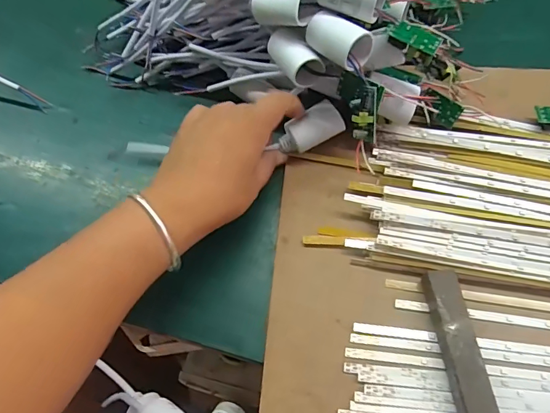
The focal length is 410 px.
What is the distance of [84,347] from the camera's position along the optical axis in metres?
0.24

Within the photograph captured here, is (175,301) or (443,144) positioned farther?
(443,144)

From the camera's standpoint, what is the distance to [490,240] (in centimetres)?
29.5

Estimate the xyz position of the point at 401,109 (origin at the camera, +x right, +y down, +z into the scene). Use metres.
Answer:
(0.099, -0.076, 0.319)

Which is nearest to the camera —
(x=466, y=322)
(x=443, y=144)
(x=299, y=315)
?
(x=466, y=322)

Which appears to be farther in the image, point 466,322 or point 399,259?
point 399,259

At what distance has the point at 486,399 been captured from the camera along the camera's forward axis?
243 mm

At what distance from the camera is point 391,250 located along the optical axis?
0.970ft

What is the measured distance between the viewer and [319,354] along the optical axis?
10.97 inches

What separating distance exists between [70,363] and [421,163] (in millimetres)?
276

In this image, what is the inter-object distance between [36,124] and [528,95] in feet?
1.49

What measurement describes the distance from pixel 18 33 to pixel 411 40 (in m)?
0.42

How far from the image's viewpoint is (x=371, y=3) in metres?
0.27

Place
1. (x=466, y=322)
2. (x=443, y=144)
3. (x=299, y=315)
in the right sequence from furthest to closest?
(x=443, y=144) > (x=299, y=315) > (x=466, y=322)

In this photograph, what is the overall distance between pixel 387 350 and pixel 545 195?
16.8 cm

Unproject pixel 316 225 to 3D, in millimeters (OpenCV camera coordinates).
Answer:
(33, 15, 321)

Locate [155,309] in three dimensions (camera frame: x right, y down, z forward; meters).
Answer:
(-0.087, 0.075, 0.303)

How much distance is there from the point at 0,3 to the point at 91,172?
0.911 ft

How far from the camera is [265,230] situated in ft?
1.06

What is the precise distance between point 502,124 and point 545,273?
5.22 inches

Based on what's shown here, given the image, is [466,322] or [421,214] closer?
[466,322]

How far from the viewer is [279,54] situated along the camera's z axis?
12.26 inches

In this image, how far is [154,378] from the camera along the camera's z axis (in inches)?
13.90
